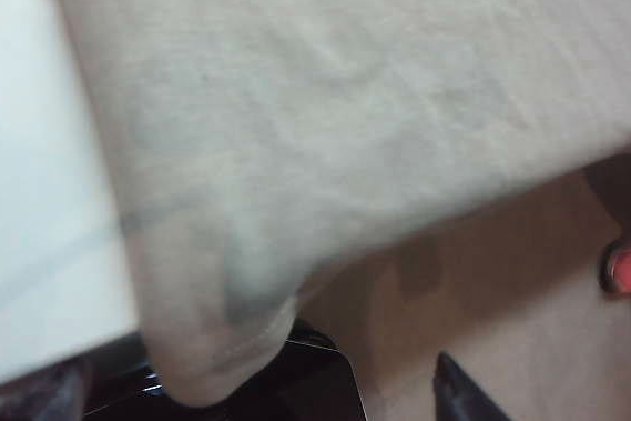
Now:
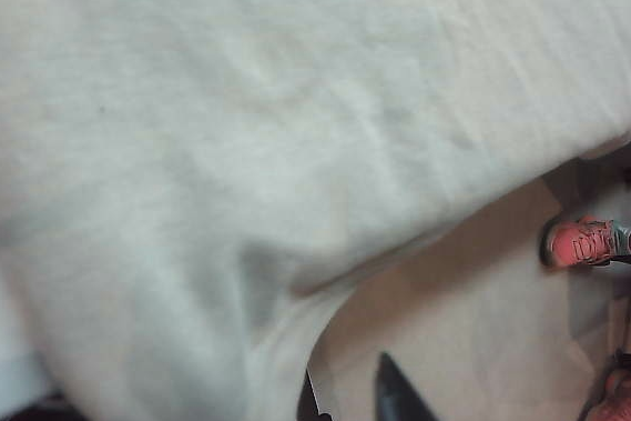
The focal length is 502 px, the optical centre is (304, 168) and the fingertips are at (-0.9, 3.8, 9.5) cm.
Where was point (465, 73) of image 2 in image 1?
[518, 60]
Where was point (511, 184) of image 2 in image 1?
[566, 166]
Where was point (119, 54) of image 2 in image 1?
[219, 33]
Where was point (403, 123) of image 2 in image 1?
[460, 103]
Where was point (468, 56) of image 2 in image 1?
[520, 44]
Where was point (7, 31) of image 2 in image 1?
[135, 10]
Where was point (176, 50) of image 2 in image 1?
[264, 32]
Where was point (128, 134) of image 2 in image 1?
[225, 99]
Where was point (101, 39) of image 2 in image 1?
[206, 20]
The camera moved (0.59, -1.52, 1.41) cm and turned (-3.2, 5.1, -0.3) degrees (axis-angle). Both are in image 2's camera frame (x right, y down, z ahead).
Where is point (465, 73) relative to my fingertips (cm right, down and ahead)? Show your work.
Same point in image 1: (518, 60)
Lens distortion: small
With the camera's turn undone = (518, 60) rotated by (3.2, -5.1, 0.3) degrees = (470, 35)
Disparity in y = 35 − 73 = -38 px
Pixels from centre = 35 − 168 = -133 px
Depth = (focal length × move down − pixels from centre × move ahead) ÷ disparity = (502 × (-1.52) − (-133) × 1.41) ÷ (-38) = (-763.04 − (-187.53)) ÷ (-38) = -575.51 ÷ (-38) = 15.1 cm
Right of the camera = (x − centre x) × depth ÷ focal length = (465 − 304) × 15.1 ÷ 502 = 4.8 cm
Down from the camera = (y − centre y) × depth ÷ focal length = (73 − 168) × 15.1 ÷ 502 = -2.9 cm
Offset = (right, down, depth) − fingertips = (4.8, -2.9, 15.1) − (-0.9, 3.8, 9.5) = (5.7, -6.7, 5.6) cm
Between the fingers? no
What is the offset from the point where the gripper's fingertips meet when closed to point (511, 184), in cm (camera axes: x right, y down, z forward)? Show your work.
Same point in image 1: (566, 166)
Lens distortion: small
With the camera's turn undone = (566, 166) rotated by (3.2, -5.1, 0.3) degrees = (512, 140)
Disparity in y = 140 − 184 = -44 px
Pixels from centre = 140 − 168 = -28 px
Depth = (focal length × move down − pixels from centre × move ahead) ÷ disparity = (502 × (-1.52) − (-28) × 1.41) ÷ (-44) = (-763.04 − (-39.48)) ÷ (-44) = -723.56 ÷ (-44) = 16.4 cm
Right of the camera = (x − centre x) × depth ÷ focal length = (511 − 304) × 16.4 ÷ 502 = 6.8 cm
Down from the camera = (y − centre y) × depth ÷ focal length = (184 − 168) × 16.4 ÷ 502 = 0.5 cm
Offset = (right, down, depth) − fingertips = (6.8, 0.5, 16.4) − (-0.9, 3.8, 9.5) = (7.7, -3.3, 6.9) cm
Between the fingers? no
